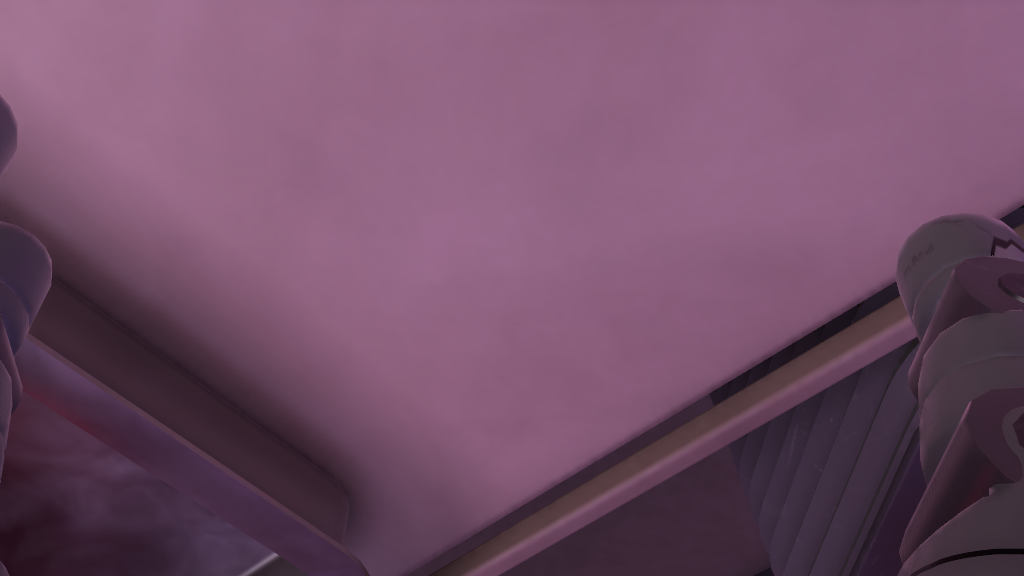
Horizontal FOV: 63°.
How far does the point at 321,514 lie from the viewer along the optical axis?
0.550 metres

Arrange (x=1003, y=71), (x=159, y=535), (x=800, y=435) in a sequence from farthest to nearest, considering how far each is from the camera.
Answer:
1. (x=800, y=435)
2. (x=159, y=535)
3. (x=1003, y=71)

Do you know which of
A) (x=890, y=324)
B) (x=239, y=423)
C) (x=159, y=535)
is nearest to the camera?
(x=890, y=324)

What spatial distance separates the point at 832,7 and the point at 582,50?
126 millimetres

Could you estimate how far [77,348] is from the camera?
46.8 centimetres

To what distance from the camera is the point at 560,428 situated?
1.854 feet

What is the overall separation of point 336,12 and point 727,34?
197 mm

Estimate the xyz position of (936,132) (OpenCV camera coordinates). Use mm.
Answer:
(232, -85, 453)

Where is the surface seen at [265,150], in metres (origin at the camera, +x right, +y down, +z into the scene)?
(-0.133, -0.074, 0.448)

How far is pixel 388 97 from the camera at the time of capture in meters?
0.434

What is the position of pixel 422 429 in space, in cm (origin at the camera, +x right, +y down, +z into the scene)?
(-6.1, 9.6, 56.2)

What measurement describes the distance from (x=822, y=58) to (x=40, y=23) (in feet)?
1.292

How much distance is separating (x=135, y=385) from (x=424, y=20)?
0.888 feet

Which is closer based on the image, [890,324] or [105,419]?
[105,419]

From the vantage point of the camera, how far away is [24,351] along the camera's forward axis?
0.419 metres

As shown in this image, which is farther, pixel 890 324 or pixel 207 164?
pixel 890 324

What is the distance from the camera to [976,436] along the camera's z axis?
0.081 m

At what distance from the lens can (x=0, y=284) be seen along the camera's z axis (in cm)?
11.5

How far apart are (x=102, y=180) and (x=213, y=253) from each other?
7.0 cm

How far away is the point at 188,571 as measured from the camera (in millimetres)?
628

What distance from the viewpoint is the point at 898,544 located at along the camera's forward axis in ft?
1.942

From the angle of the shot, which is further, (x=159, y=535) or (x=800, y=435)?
(x=800, y=435)

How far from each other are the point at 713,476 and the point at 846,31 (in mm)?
1505
